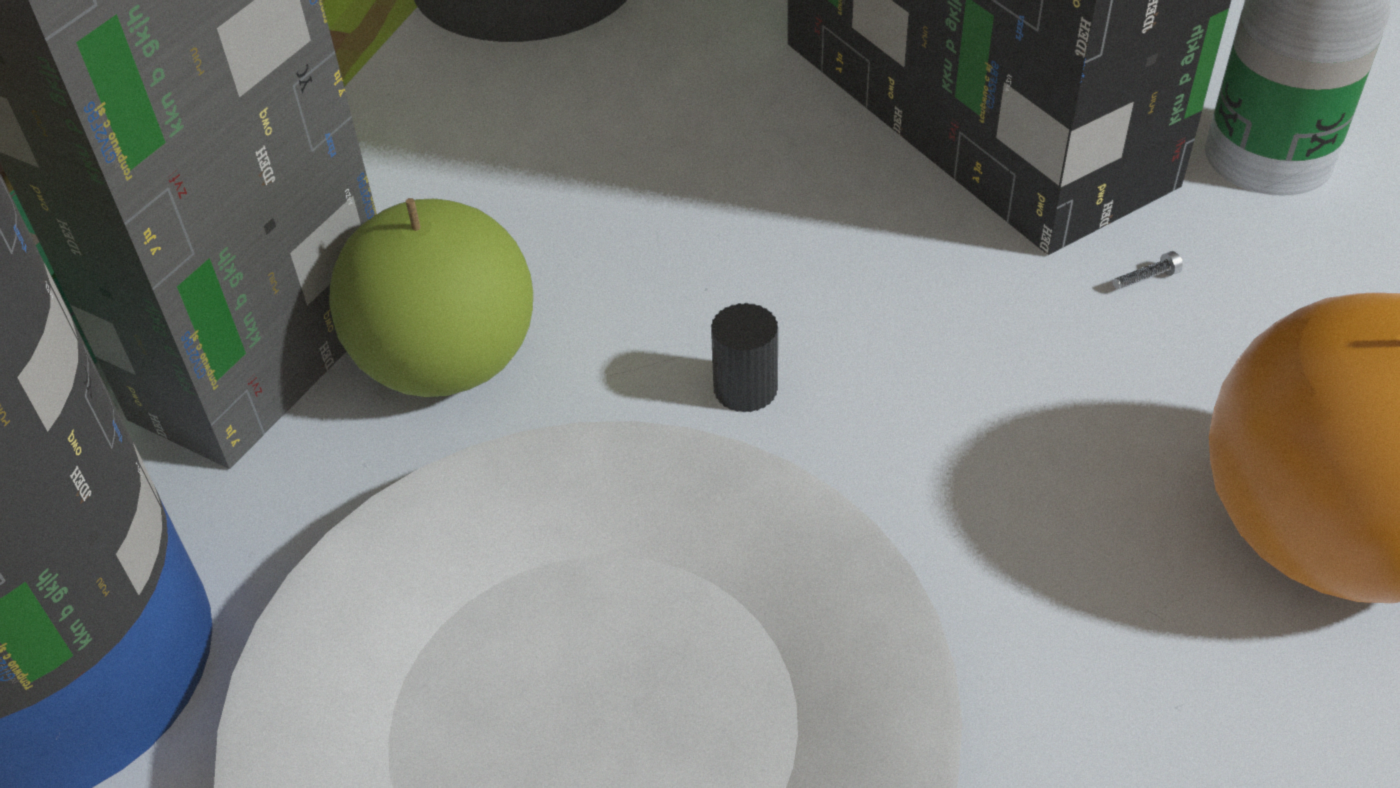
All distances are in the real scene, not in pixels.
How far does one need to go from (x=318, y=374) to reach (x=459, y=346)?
63 millimetres

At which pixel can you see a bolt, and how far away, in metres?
(1165, 266), 0.471 metres

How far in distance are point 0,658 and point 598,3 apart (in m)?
0.352

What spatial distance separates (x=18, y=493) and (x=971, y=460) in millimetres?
252

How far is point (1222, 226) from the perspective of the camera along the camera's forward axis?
1.609ft

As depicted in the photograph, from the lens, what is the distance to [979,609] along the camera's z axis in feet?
1.284

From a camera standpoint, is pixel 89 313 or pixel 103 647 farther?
pixel 89 313

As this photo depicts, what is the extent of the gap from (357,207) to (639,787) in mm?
197

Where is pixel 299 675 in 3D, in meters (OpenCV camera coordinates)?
(-0.101, 0.071, 0.370)

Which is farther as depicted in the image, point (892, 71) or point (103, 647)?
point (892, 71)

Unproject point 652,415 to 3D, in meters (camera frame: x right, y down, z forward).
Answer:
(-0.014, 0.007, 0.442)

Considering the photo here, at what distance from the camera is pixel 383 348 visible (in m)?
0.417

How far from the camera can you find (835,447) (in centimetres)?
43.1

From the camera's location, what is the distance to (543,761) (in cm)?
36.1

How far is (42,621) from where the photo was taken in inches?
12.72

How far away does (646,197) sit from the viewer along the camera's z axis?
0.511 meters

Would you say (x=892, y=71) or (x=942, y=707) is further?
(x=892, y=71)

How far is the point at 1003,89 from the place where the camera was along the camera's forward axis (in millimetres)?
465
